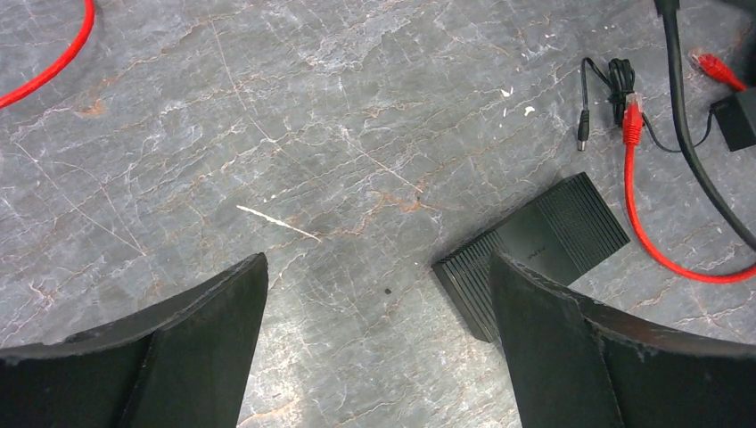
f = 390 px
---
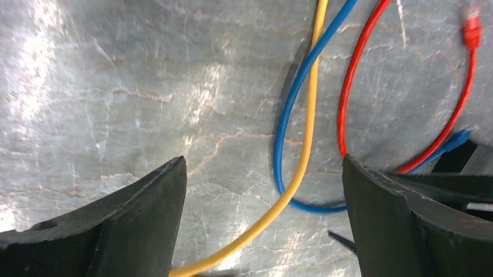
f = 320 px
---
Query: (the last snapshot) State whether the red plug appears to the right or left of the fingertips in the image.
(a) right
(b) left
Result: a
